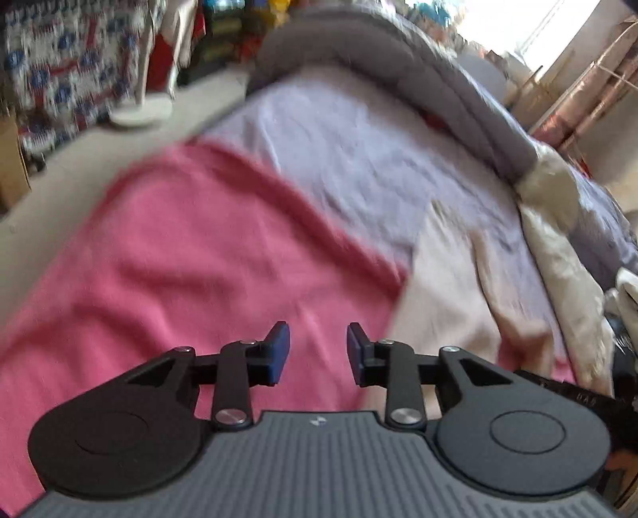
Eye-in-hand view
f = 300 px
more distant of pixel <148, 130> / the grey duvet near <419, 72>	pixel <148, 130>
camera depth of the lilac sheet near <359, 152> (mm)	389
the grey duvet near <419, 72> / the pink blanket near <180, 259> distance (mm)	680
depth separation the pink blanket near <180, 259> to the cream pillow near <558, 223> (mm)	468
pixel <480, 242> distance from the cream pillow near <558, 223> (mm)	494
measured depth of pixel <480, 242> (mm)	409
